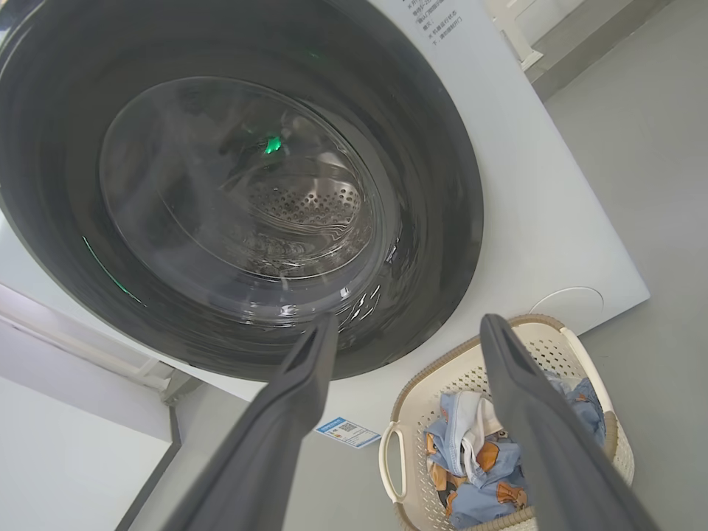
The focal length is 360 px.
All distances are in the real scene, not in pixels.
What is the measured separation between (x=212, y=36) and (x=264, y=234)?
23.0cm

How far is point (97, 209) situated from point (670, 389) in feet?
2.284

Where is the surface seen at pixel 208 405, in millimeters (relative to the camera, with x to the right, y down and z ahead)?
(-626, 607, 1592)

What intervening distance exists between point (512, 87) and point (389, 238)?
0.630ft

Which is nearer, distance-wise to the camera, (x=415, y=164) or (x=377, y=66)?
(x=377, y=66)

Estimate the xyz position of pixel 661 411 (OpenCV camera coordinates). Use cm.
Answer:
(37.8, 17.9, 38.6)

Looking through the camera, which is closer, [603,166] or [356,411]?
[356,411]

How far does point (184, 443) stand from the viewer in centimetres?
155.4

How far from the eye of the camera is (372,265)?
1.522 ft

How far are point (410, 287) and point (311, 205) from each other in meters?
0.156

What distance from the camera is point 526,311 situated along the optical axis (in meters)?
0.477

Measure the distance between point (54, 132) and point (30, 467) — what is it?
5.170ft

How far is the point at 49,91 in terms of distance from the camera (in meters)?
0.322

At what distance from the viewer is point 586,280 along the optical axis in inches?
17.42

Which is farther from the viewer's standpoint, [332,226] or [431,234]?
[332,226]

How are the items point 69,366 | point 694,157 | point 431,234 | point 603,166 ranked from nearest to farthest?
point 431,234, point 694,157, point 603,166, point 69,366

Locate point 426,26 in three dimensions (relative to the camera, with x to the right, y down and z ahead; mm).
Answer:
(60, -196, 305)

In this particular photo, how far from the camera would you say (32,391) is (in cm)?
134.1

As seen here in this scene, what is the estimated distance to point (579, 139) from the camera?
0.822 metres

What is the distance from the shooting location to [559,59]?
983 millimetres

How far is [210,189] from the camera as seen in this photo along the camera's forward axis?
17.42 inches

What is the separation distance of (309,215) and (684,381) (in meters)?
0.511

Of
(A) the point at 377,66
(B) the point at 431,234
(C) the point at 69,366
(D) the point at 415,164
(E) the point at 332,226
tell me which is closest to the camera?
(A) the point at 377,66
